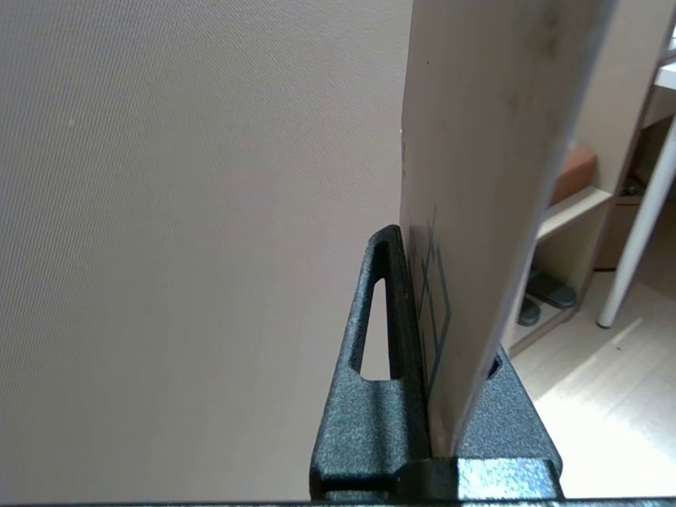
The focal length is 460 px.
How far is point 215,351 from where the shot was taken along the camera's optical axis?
0.330 meters

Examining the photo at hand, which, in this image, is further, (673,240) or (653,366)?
(673,240)

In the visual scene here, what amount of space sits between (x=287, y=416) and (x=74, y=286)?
222 millimetres

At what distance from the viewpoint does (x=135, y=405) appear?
0.317 metres

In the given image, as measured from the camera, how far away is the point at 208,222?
0.909 ft

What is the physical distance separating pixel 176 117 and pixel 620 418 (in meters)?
1.217

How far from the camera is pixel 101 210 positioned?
0.243m

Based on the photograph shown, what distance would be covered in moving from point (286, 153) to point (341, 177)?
0.046 m

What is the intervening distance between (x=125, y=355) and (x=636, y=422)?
1.186m

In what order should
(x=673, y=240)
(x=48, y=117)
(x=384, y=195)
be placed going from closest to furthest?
(x=48, y=117)
(x=384, y=195)
(x=673, y=240)

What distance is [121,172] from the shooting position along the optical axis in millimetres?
238

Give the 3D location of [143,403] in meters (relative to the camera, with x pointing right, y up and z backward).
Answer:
(-0.134, -0.104, -0.320)

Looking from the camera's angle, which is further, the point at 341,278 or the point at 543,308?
the point at 543,308

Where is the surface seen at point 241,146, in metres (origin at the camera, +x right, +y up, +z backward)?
(-0.054, 0.061, -0.263)

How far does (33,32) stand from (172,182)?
0.087 meters

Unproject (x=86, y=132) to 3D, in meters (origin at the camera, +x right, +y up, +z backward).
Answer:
(-0.118, 0.057, -0.222)

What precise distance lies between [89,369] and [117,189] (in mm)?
119

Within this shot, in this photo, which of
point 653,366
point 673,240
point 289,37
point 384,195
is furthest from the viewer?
point 673,240

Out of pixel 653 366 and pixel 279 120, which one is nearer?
pixel 279 120

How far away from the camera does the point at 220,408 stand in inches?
14.20

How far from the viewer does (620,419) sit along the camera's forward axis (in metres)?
1.057

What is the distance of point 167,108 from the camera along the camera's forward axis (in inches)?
9.21

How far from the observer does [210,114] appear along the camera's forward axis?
0.808ft
